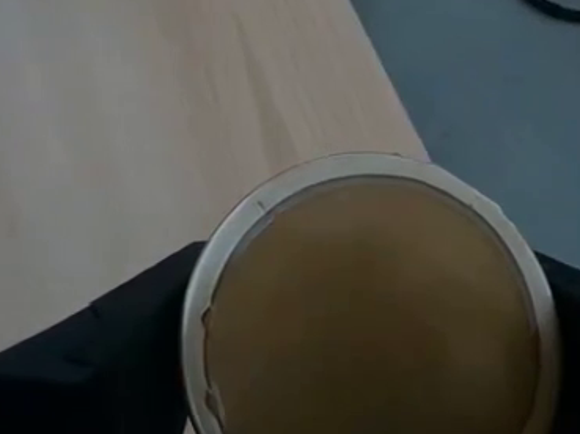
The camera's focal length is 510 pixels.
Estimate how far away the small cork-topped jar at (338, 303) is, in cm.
7.9
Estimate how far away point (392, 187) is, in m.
0.082
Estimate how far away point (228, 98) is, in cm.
21.7
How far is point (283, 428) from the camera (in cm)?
7.7
